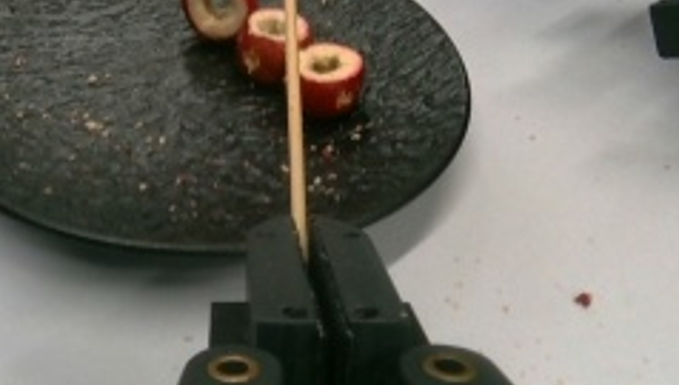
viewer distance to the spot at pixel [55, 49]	23.8 centimeters
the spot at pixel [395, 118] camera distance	23.9 centimeters
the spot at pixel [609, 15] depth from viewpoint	36.4 centimeters
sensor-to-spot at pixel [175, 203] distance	18.7 centimeters
